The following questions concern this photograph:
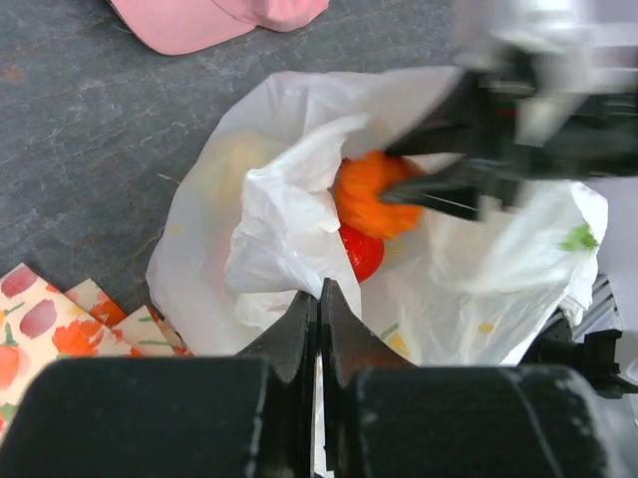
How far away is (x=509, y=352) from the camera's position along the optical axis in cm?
27.3

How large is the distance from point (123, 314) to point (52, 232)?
88mm

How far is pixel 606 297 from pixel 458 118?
0.765 meters

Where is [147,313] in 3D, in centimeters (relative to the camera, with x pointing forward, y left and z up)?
(32.2, 14.7, -6.0)

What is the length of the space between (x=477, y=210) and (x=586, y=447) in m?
0.268

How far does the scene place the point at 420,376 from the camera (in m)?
0.033

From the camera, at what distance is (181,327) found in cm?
32.7

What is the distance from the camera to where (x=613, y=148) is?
0.201 m

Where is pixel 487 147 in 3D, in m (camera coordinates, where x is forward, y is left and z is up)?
(0.233, -0.098, 0.055)

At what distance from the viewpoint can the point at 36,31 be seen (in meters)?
0.332

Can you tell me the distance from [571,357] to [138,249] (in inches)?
24.35

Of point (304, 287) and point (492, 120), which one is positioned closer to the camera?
point (304, 287)

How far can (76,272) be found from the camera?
1.059 ft

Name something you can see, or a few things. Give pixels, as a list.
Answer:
- red fruit (361,252)
- bag (249,219)

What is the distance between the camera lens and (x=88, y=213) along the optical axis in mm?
333

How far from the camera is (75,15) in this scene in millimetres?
349

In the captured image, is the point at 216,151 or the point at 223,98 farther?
the point at 223,98

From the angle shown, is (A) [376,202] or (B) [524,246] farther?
(A) [376,202]
